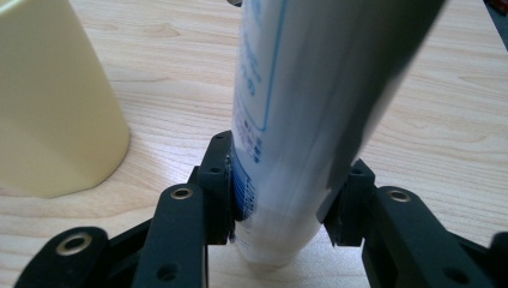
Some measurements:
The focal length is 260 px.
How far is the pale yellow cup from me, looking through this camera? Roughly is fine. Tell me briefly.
Maybe 0.12 m.

